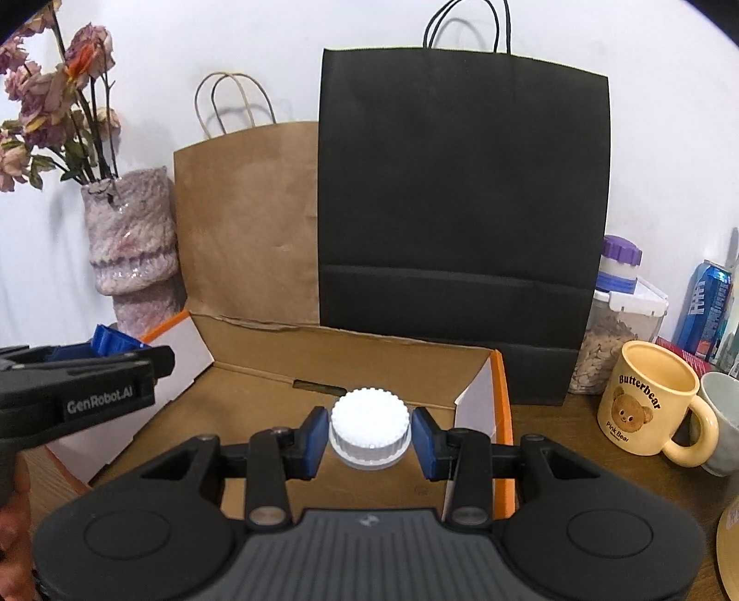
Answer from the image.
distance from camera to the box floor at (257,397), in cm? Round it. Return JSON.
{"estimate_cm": 33}
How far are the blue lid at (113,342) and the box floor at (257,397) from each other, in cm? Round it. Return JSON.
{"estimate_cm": 19}
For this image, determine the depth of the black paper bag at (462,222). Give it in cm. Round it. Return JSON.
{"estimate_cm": 27}
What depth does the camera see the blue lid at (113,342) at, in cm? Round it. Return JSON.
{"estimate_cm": 16}
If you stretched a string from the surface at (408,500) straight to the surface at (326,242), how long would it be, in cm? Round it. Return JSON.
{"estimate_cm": 22}
